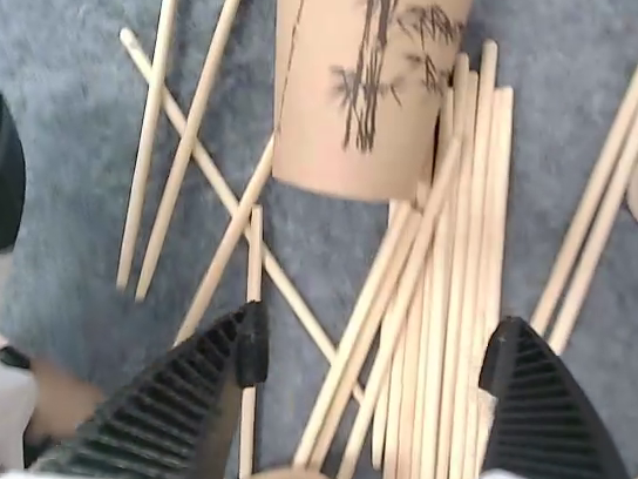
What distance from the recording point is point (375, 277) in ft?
0.73

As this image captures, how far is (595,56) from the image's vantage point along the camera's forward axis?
215mm

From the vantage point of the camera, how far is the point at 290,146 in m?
0.18

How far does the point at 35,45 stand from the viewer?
0.23 m

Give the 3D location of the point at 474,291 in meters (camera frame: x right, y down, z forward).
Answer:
(0.066, 0.022, 0.225)

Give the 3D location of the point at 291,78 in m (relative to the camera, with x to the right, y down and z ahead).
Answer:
(-0.009, -0.053, 0.174)

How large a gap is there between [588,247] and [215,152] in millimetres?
161

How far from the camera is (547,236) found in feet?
0.73

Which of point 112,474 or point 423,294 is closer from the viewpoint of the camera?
point 112,474

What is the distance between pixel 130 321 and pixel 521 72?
200 mm

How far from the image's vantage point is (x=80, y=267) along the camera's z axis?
24.0 centimetres

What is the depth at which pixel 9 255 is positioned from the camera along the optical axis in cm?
17.4

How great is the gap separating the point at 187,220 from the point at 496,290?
0.449 feet

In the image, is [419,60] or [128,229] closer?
[419,60]

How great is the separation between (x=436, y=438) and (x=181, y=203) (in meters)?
0.15

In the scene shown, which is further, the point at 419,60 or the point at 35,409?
the point at 35,409

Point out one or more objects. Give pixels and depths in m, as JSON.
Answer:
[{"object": "printed cup", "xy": [375, 68], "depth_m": 0.165}]

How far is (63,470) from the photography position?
0.260ft
